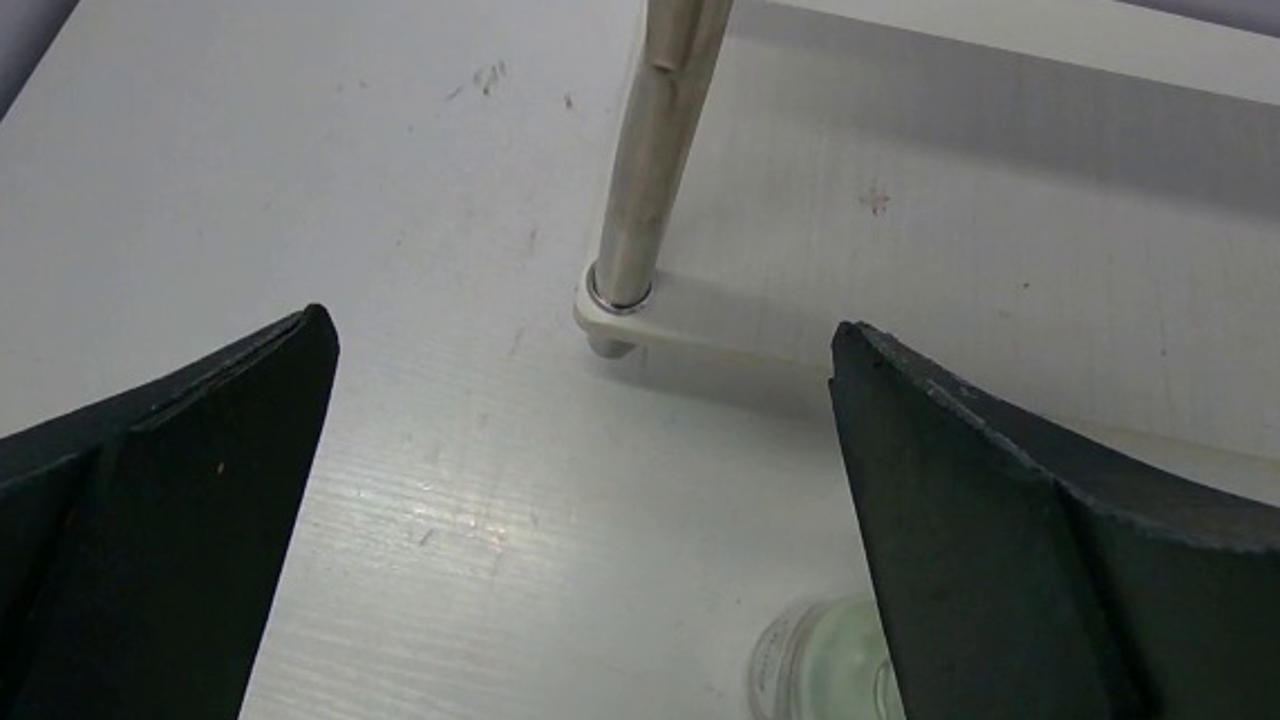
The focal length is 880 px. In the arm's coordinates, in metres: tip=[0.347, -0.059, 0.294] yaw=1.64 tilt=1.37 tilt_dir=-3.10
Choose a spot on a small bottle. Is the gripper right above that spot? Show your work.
Small bottle: pixel (824, 696)
Spot straight below the gripper: (537, 562)
Error right in the picture ≈ 0.092 m
Error up in the picture ≈ -0.053 m
Picture right, in the arm's axes = (cos(yaw), sin(yaw)) = (cos(1.64), sin(1.64)) = (-0.069, 0.998)
Picture up, in the arm's axes = (-sin(yaw), cos(yaw)) = (-0.998, -0.069)
Move = error right × picture right + error up × picture up = 0.092 × (-0.069, 0.998) + (-0.053) × (-0.998, -0.069) = (0.047, 0.095) m
Goal = tip + move = (0.347, -0.059) + (0.047, 0.095) = (0.394, 0.036) m
Length of the move = √(0.047² + 0.095²) = 0.106 m
Lined up (within 0.02 m)? 0.106 ≥ 0.02, so no
